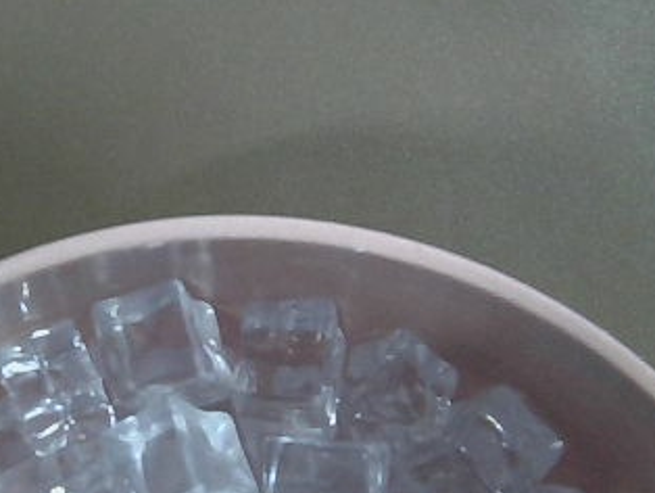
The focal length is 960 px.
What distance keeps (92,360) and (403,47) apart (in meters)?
0.11

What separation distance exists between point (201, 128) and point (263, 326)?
0.07 m

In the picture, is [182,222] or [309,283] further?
[309,283]

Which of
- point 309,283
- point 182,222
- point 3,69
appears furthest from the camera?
point 3,69

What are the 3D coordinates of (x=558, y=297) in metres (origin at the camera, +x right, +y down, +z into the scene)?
(0.058, 0.013, 0.254)

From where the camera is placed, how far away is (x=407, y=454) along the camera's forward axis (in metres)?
0.20

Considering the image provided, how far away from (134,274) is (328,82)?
9.4 cm

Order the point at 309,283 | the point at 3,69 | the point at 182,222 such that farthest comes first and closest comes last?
the point at 3,69 → the point at 309,283 → the point at 182,222

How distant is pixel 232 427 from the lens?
0.20 meters

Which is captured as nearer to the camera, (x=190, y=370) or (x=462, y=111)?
(x=190, y=370)

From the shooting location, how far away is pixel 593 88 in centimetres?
25.3

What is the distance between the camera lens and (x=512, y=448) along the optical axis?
0.20m

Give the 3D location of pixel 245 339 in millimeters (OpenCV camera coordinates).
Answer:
(-17, 19, 201)

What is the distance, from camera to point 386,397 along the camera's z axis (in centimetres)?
20.5

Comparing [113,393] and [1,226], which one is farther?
[1,226]

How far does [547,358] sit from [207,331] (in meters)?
0.07

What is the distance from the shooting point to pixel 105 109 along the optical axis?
0.796 ft

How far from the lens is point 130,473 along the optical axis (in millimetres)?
191

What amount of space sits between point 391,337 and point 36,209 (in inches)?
3.94

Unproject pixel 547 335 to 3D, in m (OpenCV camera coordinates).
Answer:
(0.035, 0.015, 0.161)

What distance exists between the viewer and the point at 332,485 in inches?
7.82

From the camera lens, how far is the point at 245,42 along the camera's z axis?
0.24 m

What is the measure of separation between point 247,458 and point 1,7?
5.11 inches
